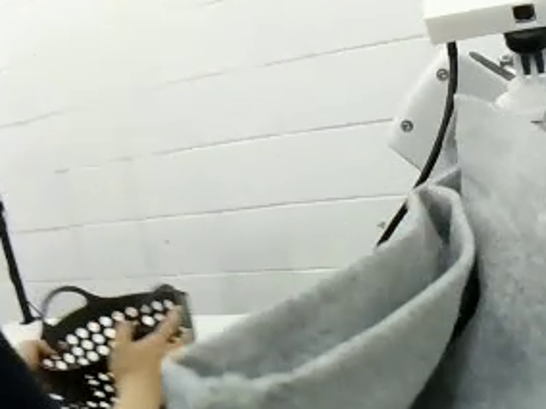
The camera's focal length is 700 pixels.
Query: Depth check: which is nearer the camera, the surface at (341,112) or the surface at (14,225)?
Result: The surface at (341,112).
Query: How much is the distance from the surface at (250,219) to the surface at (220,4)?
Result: 0.62 meters.
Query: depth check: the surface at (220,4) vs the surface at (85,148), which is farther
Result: The surface at (85,148).
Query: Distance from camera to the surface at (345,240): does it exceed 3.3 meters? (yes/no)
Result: No.
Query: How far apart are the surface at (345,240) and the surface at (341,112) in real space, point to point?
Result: 0.35 meters.
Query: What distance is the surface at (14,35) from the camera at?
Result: 2.18 meters.
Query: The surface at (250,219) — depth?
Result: 2.01 meters.
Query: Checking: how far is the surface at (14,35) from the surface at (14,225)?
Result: 0.68 meters.
